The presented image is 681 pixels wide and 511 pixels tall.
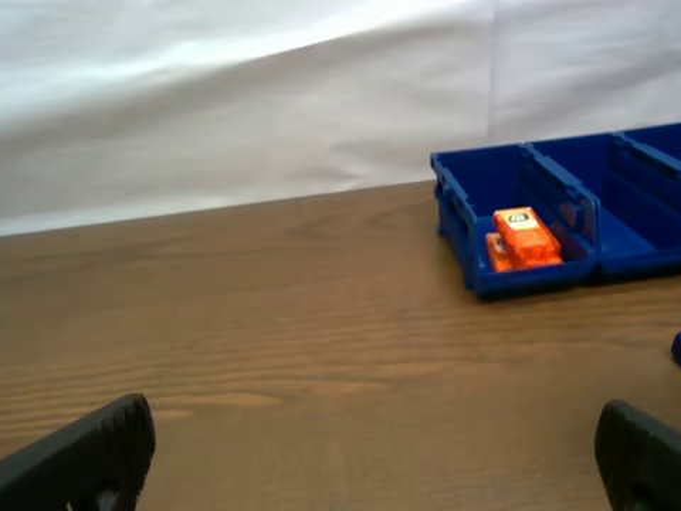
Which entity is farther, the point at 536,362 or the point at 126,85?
the point at 126,85

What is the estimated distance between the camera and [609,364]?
30.9 centimetres

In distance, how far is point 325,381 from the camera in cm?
33.5

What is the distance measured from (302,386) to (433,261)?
0.188m

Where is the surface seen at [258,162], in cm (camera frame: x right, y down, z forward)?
(-10.3, -11.9, 59.7)

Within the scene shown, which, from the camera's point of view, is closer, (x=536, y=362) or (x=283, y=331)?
(x=536, y=362)

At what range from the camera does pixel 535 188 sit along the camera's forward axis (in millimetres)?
433

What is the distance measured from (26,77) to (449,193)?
50.3 cm

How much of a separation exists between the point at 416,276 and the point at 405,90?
9.84 inches

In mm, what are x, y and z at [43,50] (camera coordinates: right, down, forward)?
(-335, -232, 534)

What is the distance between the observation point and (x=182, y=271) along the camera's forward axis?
49.9 cm

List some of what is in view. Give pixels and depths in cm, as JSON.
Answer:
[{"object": "blue tray", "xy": [466, 226], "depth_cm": 38.1}]

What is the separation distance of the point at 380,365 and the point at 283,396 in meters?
0.074

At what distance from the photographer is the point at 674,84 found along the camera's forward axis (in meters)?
0.561

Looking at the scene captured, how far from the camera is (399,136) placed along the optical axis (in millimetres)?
582

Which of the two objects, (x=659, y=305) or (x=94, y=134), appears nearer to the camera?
(x=659, y=305)

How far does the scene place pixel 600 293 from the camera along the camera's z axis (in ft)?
1.227

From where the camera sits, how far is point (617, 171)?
1.488 ft
